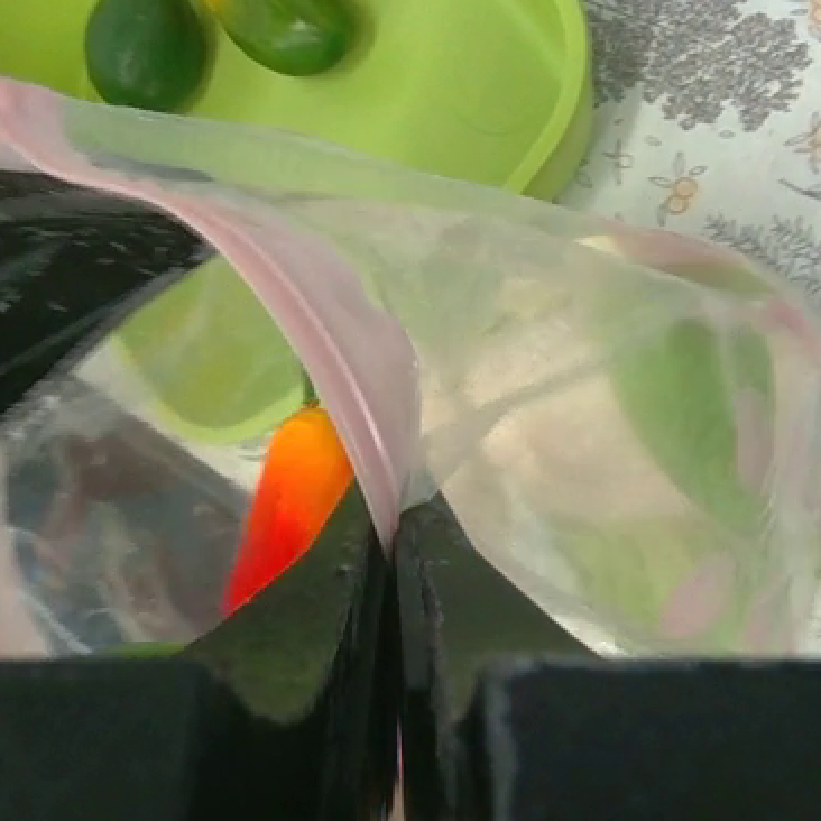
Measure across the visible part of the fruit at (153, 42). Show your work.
Real size ≈ 6.7 cm
Endpoints: (86, 42), (205, 42)
Size in pixels = 205 - 86 = 119 px
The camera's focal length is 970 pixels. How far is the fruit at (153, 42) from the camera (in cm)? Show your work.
Distance = focal length · real size / size in pixels = 970 · 6.7 / 119 = 54.6 cm
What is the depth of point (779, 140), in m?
0.409
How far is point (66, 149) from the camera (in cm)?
18.2
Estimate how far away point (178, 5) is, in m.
0.552
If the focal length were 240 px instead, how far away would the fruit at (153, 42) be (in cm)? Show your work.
Distance = focal length · real size / size in pixels = 240 · 6.7 / 119 = 13.5 cm
